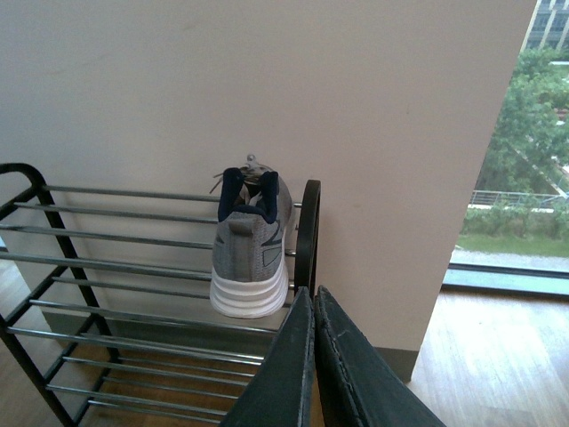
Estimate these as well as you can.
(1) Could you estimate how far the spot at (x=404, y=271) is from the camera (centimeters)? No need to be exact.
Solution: Estimated at 65 centimeters.
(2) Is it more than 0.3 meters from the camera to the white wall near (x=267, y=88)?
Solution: yes
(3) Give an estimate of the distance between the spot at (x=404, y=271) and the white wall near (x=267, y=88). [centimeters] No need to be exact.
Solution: Around 40 centimeters.
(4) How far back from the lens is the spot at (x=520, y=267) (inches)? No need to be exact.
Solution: About 47 inches from the camera.
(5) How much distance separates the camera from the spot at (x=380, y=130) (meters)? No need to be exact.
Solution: About 0.51 meters.
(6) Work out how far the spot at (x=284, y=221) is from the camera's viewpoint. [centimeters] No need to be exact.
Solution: Maybe 42 centimeters.
